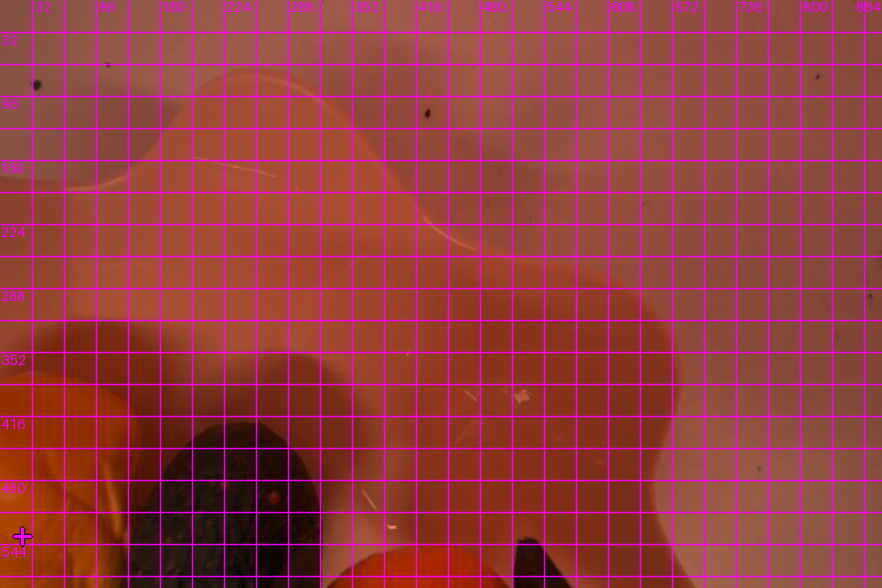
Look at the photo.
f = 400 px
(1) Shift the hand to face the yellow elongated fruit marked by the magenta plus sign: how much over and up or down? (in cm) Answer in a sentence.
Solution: 8.6 centimeters left and 0.9 centimeters up should do it.
